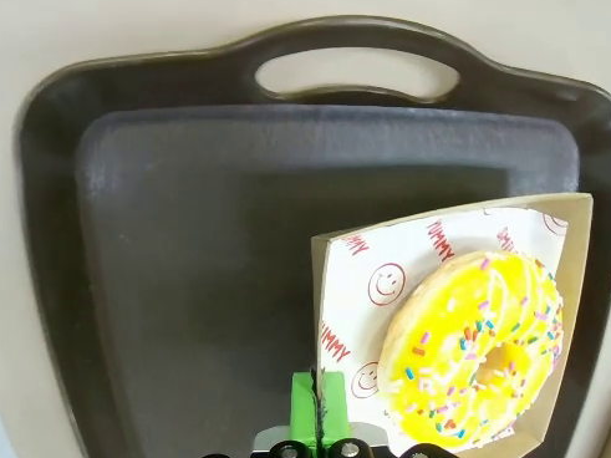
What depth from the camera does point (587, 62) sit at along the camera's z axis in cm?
21.1

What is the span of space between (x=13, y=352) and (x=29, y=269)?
5.2cm

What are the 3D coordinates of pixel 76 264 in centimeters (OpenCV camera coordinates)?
(-10.9, 1.5, 19.6)

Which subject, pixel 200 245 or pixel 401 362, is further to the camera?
pixel 200 245

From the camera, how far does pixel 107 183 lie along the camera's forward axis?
19.2 cm

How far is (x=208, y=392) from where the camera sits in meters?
0.223

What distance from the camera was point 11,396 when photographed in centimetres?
20.8

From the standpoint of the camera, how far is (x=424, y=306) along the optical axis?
6.16 inches

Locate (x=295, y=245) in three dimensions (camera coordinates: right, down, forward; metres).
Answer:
(-0.005, 0.008, 0.211)

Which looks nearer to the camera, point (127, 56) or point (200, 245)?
point (127, 56)

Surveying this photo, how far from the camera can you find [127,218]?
0.646ft

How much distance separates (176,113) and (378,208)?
103 millimetres

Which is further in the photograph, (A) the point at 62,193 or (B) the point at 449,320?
(A) the point at 62,193

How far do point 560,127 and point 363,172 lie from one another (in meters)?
0.114

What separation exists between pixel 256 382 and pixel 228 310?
4.4 cm

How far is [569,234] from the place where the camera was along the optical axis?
0.598ft

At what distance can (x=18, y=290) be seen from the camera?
19.5 cm

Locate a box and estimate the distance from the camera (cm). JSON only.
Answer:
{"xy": [575, 252], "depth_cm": 18.3}
